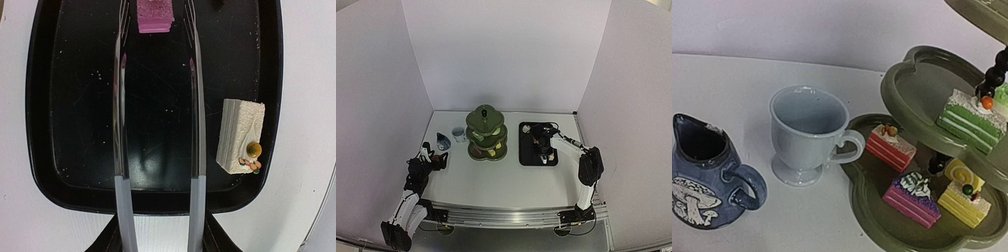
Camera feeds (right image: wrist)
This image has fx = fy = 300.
[request] Width of the purple cake seen at <912, 196> greater than 13 centimetres? Answer yes or no.
[reply] No.
[request] Pick the nearer of the green stand seen at <929, 239> and the white cup seen at <809, 136>.
[reply] The white cup.
[request] Camera distance of the purple cake seen at <912, 196>?
[reply] 35.0 centimetres.
[request] From this vantage point, how far off is the blue cup seen at <704, 177>?
[reply] 24.4 centimetres.
[request] For the green striped cake seen at <973, 119> and the red-and-white cake seen at <889, 146>, which is farther from the camera?
[reply] The red-and-white cake.
[request] Tell me how far into the scene the yellow cake seen at <964, 192> sits, measured from the camera.
[reply] 36.8 centimetres.
